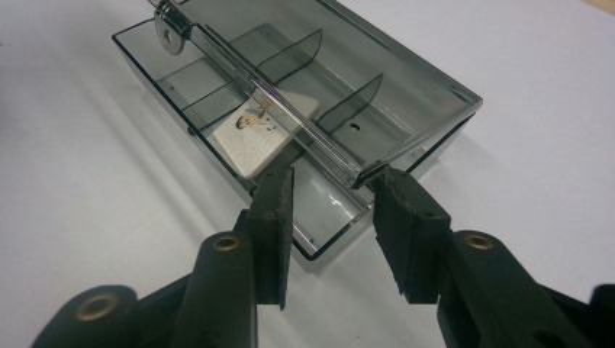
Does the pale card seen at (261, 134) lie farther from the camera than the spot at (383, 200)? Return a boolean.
true
